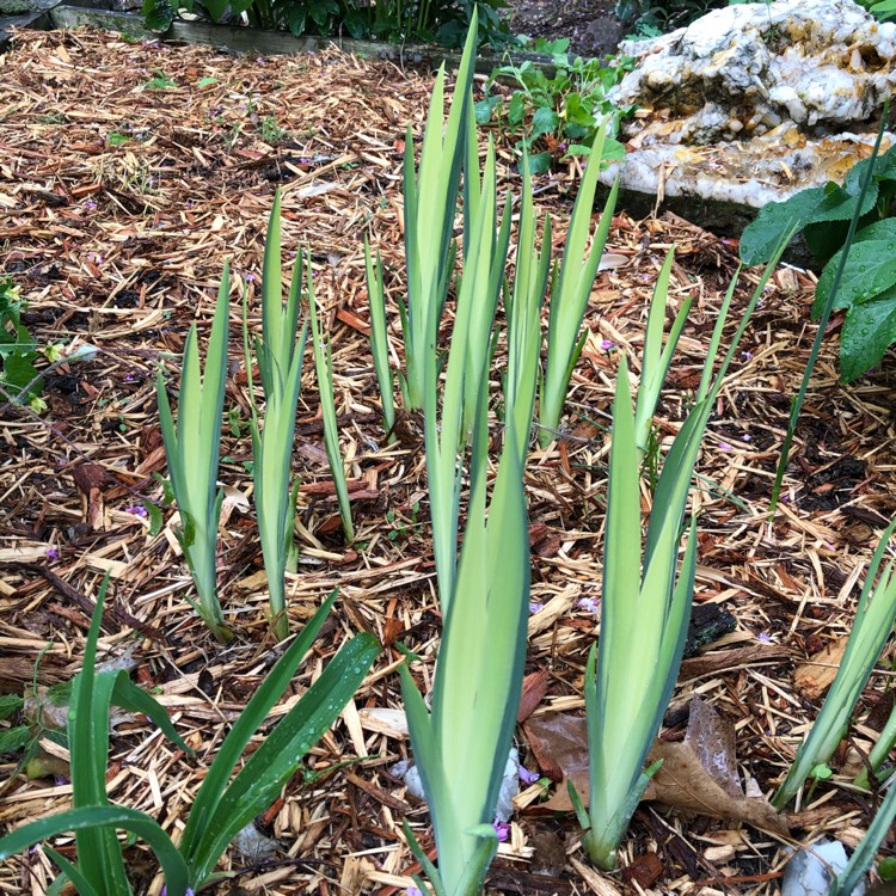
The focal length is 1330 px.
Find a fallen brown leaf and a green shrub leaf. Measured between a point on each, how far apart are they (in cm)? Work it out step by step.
Fallen brown leaf: pixel (707, 774), depth ≈ 75.3 cm
Green shrub leaf: pixel (778, 224), depth ≈ 115.5 cm
Gap across the image ≈ 40.5 cm
Depth gap = 115.5 - 75.3 = 40.2 cm
Distance = sqrt(gap across the image^2 + depth gap^2) = sqrt(40.5^2 + 40.2^2) = 57.1 cm
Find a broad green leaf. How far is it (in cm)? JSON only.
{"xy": [247, 730], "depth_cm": 67.7}
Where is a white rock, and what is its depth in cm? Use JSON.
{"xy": [503, 793], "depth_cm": 76.9}
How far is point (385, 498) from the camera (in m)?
0.984
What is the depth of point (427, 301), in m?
0.928
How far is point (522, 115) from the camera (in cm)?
157.7
